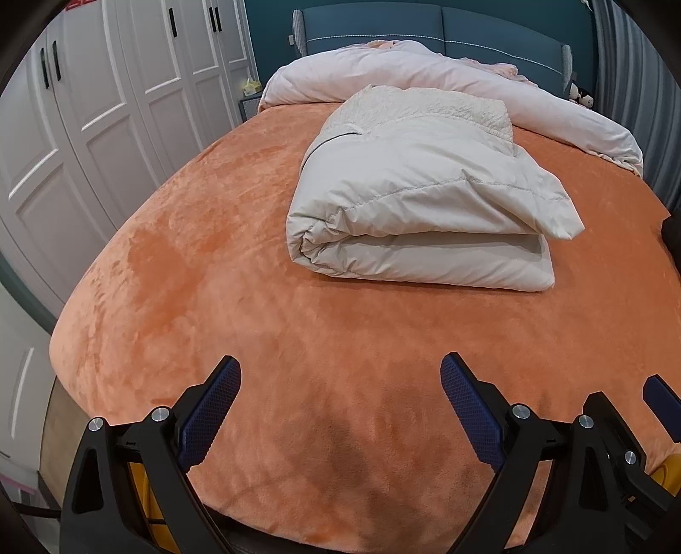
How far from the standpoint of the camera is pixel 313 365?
0.744 ft

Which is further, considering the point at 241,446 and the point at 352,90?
the point at 352,90

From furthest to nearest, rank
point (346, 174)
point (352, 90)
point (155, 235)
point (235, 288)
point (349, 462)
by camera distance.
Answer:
point (352, 90)
point (155, 235)
point (235, 288)
point (346, 174)
point (349, 462)

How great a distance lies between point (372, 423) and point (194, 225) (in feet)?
1.296

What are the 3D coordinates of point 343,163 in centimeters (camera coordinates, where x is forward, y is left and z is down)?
(22.6, -0.3, -11.7)

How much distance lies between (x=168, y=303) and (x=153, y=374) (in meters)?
0.098

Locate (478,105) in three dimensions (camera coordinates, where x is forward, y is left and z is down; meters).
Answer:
(0.278, -0.201, -0.269)

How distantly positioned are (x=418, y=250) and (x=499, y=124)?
0.256 metres

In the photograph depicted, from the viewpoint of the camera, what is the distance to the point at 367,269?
25.4 centimetres

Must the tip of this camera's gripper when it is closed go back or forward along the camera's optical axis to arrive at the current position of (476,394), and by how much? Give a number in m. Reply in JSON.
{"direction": "back", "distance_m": 0.048}

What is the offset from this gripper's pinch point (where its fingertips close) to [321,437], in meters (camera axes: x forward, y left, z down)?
(0.055, 0.015, 0.082)

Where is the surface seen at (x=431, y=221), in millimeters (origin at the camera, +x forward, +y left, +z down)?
(203, -74, -56)

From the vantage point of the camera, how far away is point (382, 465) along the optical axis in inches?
6.56

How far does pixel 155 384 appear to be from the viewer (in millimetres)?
214

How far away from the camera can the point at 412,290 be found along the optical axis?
0.886 feet

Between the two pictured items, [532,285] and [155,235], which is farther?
[155,235]

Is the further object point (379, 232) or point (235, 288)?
point (235, 288)

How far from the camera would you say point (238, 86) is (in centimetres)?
145.7

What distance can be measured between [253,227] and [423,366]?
0.292 metres

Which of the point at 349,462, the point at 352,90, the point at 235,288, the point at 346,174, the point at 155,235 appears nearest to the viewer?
the point at 349,462

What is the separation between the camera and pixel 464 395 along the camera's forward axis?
91 mm

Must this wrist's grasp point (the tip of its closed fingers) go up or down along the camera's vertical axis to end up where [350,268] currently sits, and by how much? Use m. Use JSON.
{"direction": "up", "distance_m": 0.056}

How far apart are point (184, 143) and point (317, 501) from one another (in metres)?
1.737

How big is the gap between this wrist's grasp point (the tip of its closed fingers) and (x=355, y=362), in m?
0.100

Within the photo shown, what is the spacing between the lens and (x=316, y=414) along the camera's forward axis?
198 mm

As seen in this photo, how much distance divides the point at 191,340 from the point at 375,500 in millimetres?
234

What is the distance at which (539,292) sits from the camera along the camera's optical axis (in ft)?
0.812
